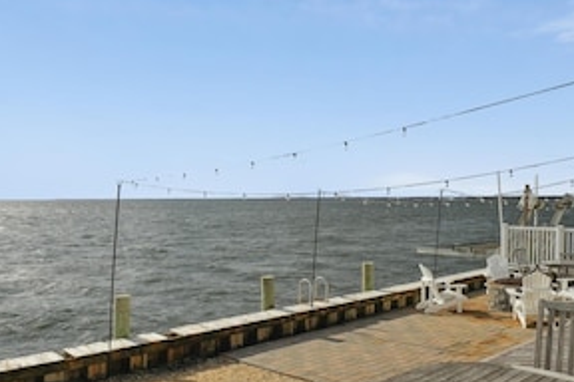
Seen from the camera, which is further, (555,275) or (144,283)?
(144,283)

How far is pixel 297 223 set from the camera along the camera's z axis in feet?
243

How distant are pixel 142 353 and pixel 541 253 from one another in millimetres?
8971

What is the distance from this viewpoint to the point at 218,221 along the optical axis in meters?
78.6

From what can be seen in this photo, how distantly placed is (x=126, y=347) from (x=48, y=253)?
33.3 metres

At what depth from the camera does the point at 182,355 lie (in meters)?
6.79

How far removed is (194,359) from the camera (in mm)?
6859

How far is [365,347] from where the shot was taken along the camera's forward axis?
7.47m

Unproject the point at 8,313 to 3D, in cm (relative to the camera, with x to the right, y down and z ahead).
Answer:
(-904, 398, 1775)

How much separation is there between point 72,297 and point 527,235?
622 inches

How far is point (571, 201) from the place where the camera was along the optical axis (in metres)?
17.2

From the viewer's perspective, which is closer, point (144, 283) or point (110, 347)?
point (110, 347)

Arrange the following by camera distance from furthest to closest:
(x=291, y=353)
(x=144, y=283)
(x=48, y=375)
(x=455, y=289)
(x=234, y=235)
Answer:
(x=234, y=235), (x=144, y=283), (x=455, y=289), (x=291, y=353), (x=48, y=375)

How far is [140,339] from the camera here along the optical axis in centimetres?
665

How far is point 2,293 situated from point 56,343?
908 centimetres

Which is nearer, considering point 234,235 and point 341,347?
point 341,347

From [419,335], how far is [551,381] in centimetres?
499

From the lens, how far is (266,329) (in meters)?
7.73

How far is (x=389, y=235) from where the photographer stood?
49768 millimetres

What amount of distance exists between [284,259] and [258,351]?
2489 cm

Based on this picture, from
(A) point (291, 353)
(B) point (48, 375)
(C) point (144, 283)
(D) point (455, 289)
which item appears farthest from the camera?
(C) point (144, 283)

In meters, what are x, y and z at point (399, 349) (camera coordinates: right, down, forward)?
(1.40, 2.02, 7.34)

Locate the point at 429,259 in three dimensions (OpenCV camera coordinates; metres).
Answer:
(7.67, 3.80, 31.77)
